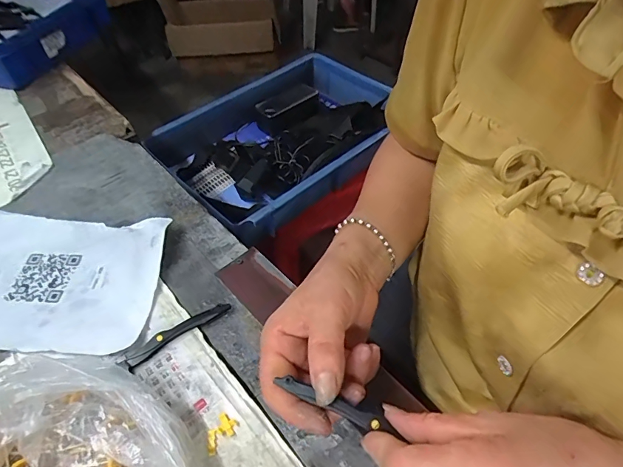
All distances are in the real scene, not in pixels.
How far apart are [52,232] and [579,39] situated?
47.2cm

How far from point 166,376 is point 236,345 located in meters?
0.061

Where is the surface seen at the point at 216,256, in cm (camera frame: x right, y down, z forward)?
(-9.7, 2.3, 42.0)

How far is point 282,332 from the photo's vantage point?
0.907ft

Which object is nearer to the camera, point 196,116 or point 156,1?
point 196,116

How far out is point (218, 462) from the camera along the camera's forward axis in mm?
300

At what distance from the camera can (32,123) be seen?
58.1cm

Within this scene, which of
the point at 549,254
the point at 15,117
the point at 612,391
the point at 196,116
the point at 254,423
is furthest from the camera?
the point at 196,116

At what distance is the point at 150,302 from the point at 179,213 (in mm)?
115

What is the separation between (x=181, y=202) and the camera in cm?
47.1

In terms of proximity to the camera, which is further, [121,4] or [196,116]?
[121,4]

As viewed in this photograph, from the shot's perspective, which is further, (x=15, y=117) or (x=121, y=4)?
(x=121, y=4)

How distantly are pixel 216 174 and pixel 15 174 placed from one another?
0.308 metres

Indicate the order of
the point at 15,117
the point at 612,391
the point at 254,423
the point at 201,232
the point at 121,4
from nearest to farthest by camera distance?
the point at 612,391 → the point at 254,423 → the point at 201,232 → the point at 15,117 → the point at 121,4

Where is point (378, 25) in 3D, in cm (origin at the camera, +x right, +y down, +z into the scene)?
(30.7, -96.1, 191.2)

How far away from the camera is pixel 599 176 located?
203 millimetres

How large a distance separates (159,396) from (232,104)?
581 millimetres

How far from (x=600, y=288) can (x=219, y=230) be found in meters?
0.339

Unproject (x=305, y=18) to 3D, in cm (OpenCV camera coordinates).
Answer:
(-2.8, -99.9, 192.7)

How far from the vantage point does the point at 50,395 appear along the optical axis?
28.1 centimetres

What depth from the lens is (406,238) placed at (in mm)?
385

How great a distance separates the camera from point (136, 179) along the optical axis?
0.504 meters

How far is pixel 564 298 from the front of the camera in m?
0.226
